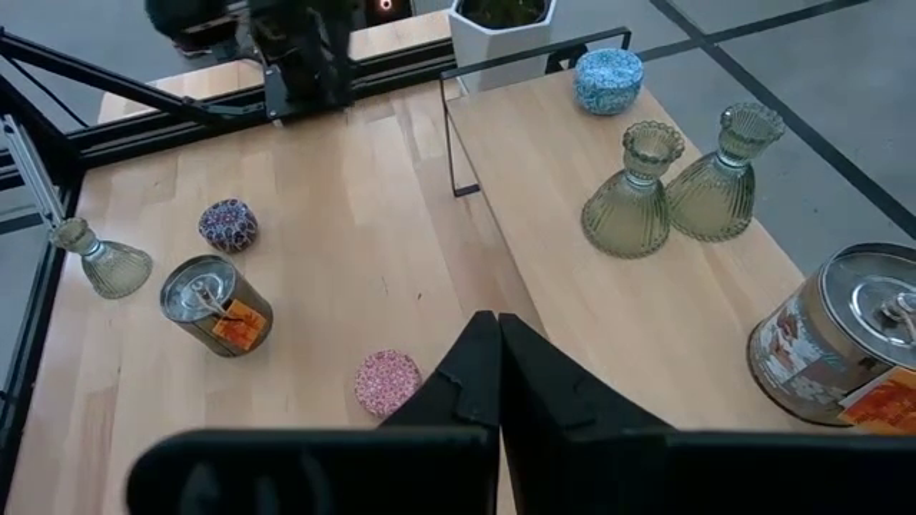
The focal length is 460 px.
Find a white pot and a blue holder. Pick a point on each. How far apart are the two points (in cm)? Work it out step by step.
White pot: pixel (500, 22), depth ≈ 57.6 cm
Blue holder: pixel (608, 79), depth ≈ 42.1 cm
Difference in the image plane ≈ 15.5 cm
Depth difference = 57.6 − 42.1 = 15.5 cm
Distance = √(difference in the image plane² + depth difference²) = √(15.5² + 15.5²) = 21.9 cm
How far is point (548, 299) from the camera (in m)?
0.346
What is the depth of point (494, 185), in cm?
41.2
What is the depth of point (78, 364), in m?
0.513
